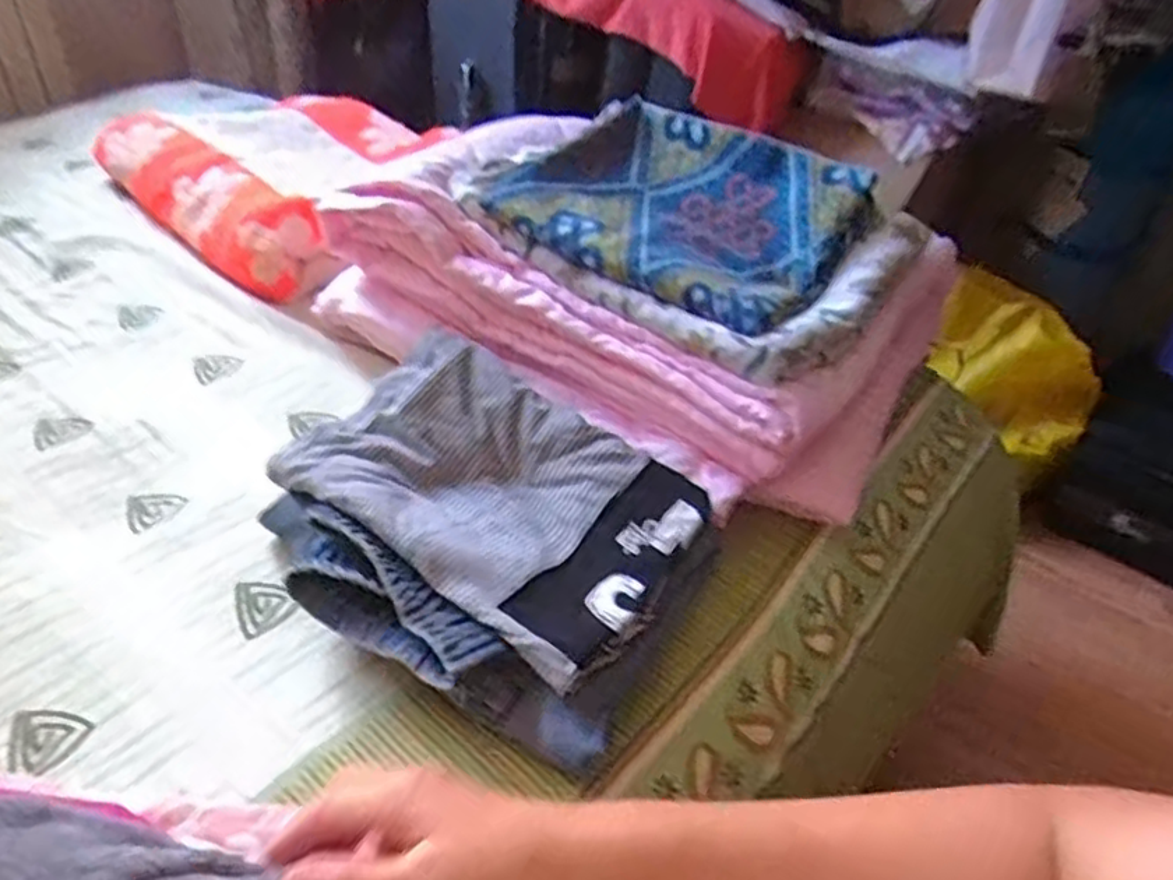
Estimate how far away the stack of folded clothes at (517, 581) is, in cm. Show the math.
Opposite edges: (285, 444), (648, 668)
Physical size ≈ 32.4 cm
Size in pixels = √((648 - 285)² + (668 - 444)²) = 427 px
Focal length ≈ 820 px
Distance = focal length · physical size / size in pixels = 820 · 32.4 / 427 = 62.2 cm
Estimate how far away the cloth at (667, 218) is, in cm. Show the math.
Opposite edges: (488, 167), (831, 280)
Physical size ≈ 33.6 cm
Size in pixels = √((831 - 488)² + (280 - 167)²) = 361 px
Distance = focal length · physical size / size in pixels = 820 · 33.6 / 361 = 76.3 cm
